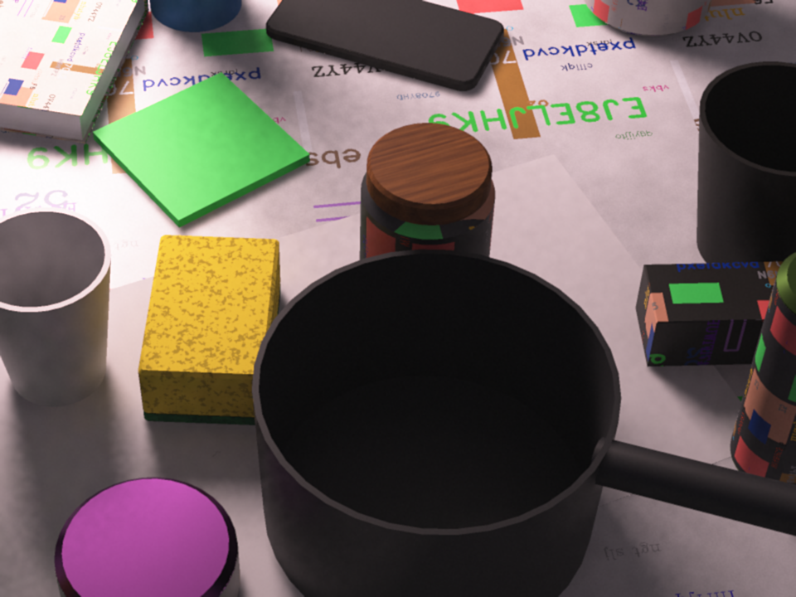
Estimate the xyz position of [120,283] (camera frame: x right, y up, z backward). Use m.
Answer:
(-0.154, 0.008, -0.959)

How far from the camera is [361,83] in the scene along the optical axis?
42.51 inches

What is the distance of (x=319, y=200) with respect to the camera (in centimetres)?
100.8

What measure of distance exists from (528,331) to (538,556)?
134 mm

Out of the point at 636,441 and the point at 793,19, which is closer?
the point at 636,441

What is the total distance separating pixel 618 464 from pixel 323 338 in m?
0.175

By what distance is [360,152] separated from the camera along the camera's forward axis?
1037 millimetres

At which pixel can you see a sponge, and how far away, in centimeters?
(207, 327), 88.6 centimeters

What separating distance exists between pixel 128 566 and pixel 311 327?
5.80 inches

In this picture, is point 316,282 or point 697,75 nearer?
point 316,282

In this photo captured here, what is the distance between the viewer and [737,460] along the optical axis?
876 mm

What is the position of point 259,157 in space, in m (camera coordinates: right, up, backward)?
(-0.082, 0.083, -1.022)

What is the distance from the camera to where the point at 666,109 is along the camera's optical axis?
1.071 m

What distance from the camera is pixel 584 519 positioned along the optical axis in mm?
792

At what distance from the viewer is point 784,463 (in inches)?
33.49

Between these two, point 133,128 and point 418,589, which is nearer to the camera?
point 418,589

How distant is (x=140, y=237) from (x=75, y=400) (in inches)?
4.87

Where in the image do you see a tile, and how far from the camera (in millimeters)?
(201, 148), 1026 millimeters

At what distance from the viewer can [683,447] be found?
893 millimetres
